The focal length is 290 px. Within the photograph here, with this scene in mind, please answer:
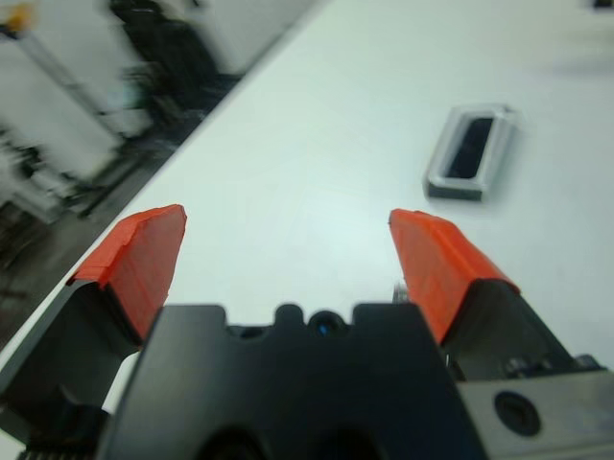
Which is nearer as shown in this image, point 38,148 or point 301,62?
point 301,62

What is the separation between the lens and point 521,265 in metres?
0.20

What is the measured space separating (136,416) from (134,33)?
1834 mm

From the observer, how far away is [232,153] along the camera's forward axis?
522 millimetres

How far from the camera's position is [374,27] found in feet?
1.81

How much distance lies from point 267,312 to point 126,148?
231.1 cm

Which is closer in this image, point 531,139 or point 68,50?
point 531,139

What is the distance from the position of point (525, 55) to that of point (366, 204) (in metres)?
0.26

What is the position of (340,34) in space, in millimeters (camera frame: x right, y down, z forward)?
(109, -439, 609)

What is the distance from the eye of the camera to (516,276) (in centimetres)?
20.1

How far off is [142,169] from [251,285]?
213.7 centimetres

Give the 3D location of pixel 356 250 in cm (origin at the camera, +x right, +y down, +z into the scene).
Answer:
(6.5, 0.9, 27.7)

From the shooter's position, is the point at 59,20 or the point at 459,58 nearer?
the point at 459,58

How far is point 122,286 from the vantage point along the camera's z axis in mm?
81

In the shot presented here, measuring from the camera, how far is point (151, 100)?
1822 millimetres

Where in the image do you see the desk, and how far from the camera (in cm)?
[317,144], 41.5 cm

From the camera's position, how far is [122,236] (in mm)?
87

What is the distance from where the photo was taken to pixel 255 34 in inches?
97.58
